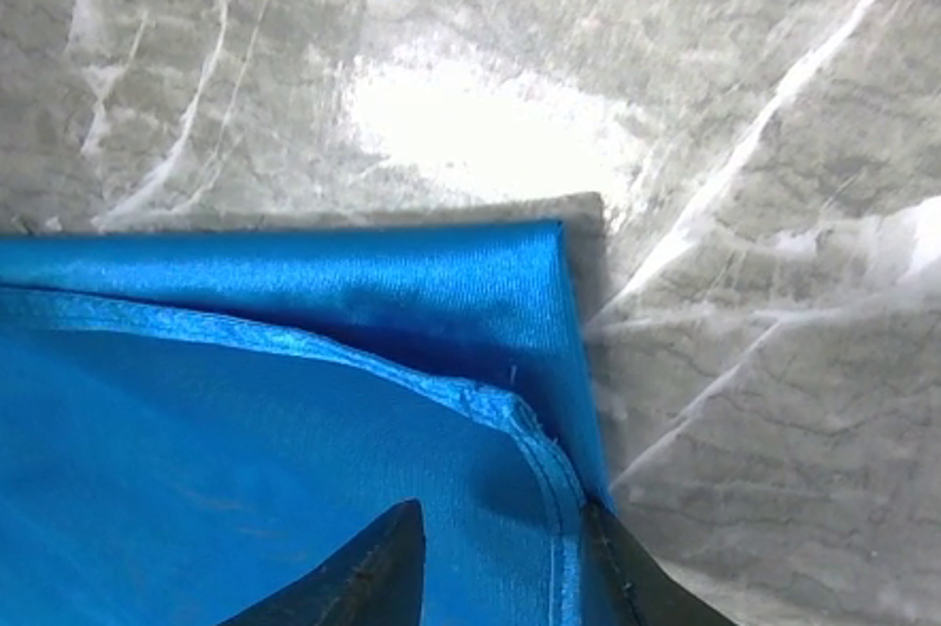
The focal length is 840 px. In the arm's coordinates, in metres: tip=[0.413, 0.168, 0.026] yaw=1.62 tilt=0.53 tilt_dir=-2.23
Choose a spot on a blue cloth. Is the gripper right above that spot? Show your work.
Blue cloth: pixel (120, 433)
Spot straight below the gripper: (509, 512)
Gap right in the picture: about -0.101 m
Gap up in the picture: about -0.009 m, ignoring height (the point only appears above the landing spot because of the viewpoint)
Picture right, in the arm's axes = (cos(yaw), sin(yaw)) = (cos(1.62), sin(1.62)) = (-0.049, 0.999)
Picture up, in the arm's axes = (-sin(yaw), cos(yaw)) = (-0.999, -0.049)
Move = gap right * picture right + gap up * picture up = -0.101 * (-0.049, 0.999) + (-0.009) * (-0.999, -0.049) = (0.014, -0.100) m
Target = tip + move = (0.413, 0.168) + (0.014, -0.100) = (0.427, 0.068) m
Length of the move = sqrt(0.014^2 + (-0.100)^2) = 0.101 m
Lined up (within 0.02 m)? 0.101 >= 0.02, so no
